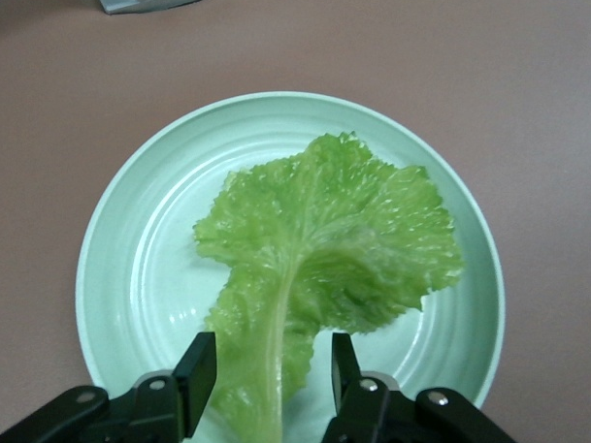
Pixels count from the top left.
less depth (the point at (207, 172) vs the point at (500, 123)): point at (207, 172)
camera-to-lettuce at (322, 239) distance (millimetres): 183
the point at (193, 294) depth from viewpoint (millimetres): 182
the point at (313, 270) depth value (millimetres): 182
